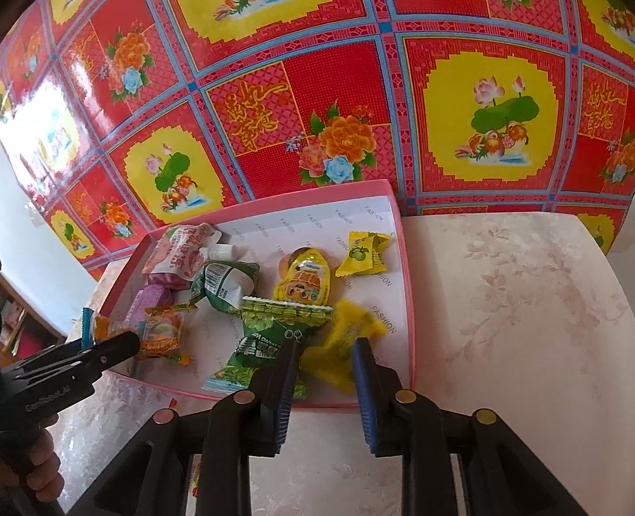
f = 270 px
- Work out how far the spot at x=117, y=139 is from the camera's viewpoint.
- 19.8 centimeters
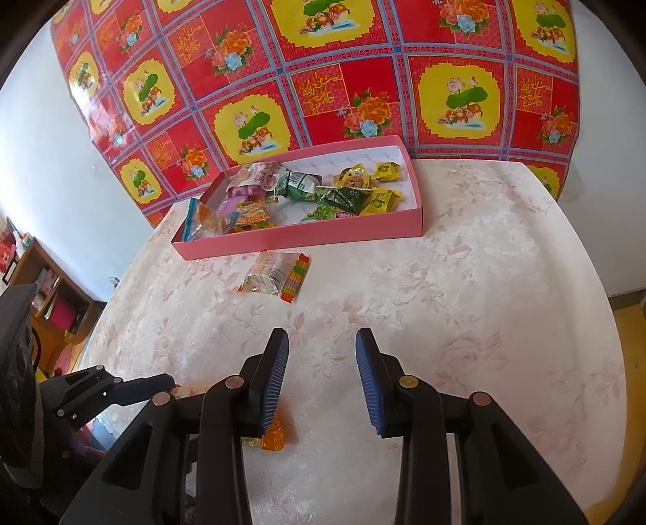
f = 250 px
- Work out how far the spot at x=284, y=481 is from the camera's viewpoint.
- 11.1 centimeters
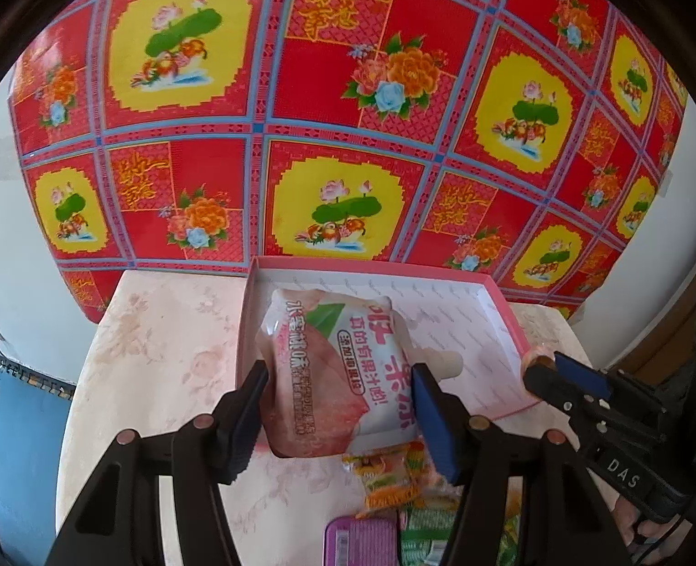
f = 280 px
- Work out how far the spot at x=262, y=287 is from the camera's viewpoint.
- 26.5 centimeters
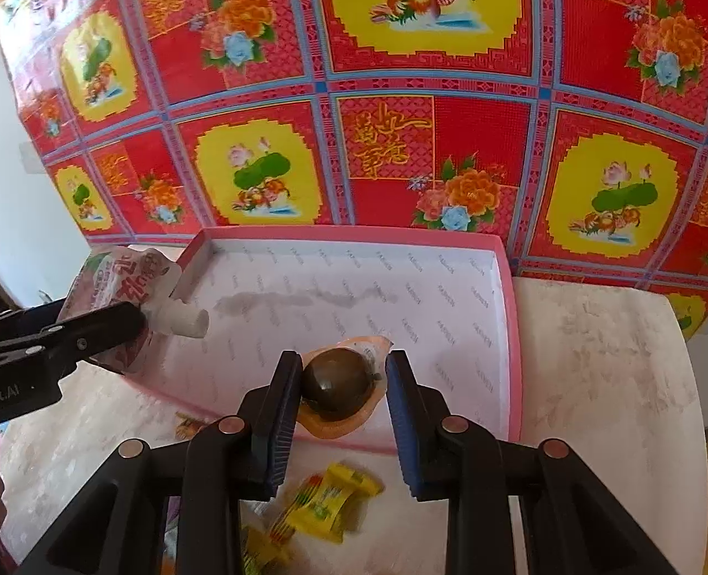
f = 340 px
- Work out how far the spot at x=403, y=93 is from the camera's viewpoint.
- 19.2 centimeters
